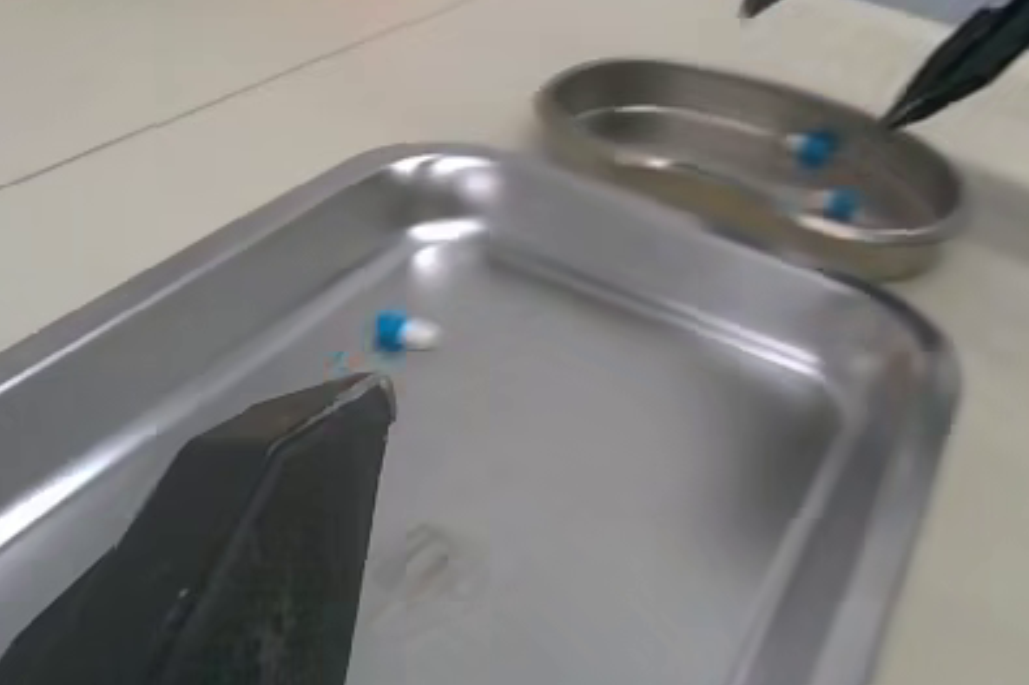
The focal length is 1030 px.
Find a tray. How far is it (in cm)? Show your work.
Location: (694, 139)
Opposite edges: (547, 87), (957, 230)
Size in the image = sqrt((957 - 547)^2 + (230 - 87)^2) = 434 px
True size: about 17.4 cm
Distance from the camera = focal length * true size / size in the image = 1030 * 17.4 / 434 = 41.3 cm
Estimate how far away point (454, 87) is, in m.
0.45
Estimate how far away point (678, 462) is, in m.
0.28
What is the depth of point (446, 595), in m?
0.23
